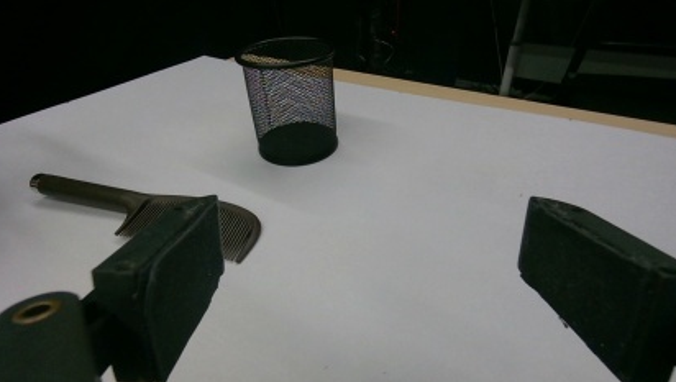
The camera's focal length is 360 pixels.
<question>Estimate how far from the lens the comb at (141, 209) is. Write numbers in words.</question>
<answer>twenty-nine centimetres</answer>
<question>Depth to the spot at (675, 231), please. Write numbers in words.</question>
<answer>twenty-five centimetres</answer>
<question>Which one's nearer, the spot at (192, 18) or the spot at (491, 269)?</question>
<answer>the spot at (491, 269)</answer>
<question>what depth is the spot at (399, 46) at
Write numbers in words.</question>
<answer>two hundred two centimetres</answer>
